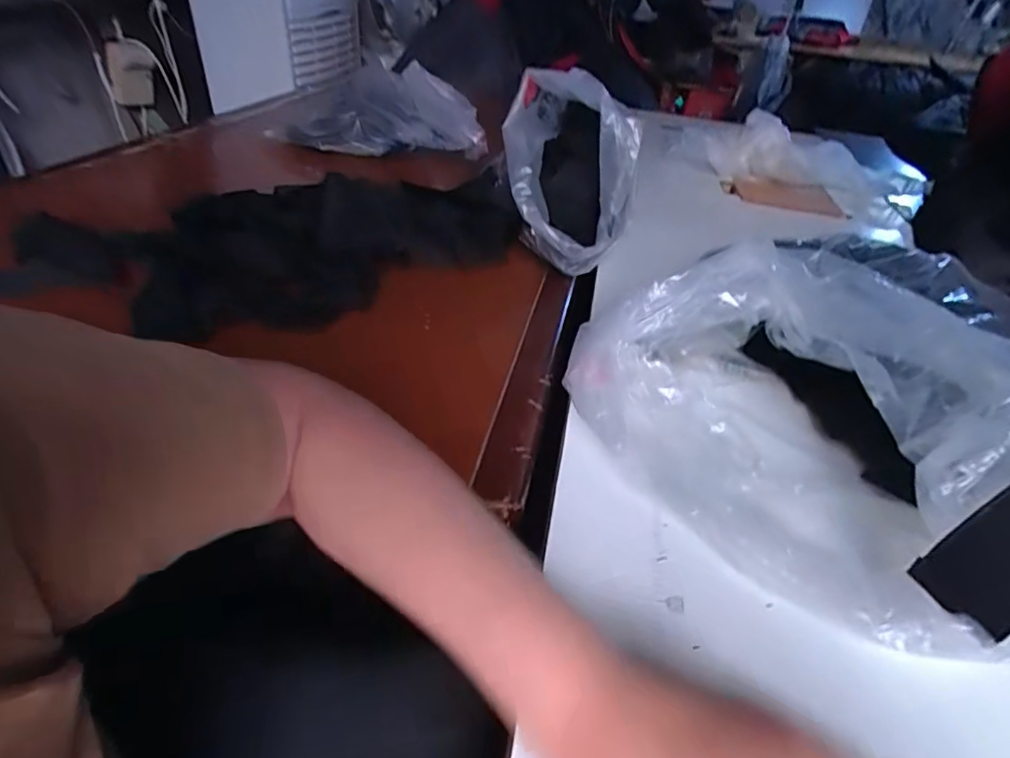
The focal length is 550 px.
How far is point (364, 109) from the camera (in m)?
0.873
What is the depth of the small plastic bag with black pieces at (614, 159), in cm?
63.7
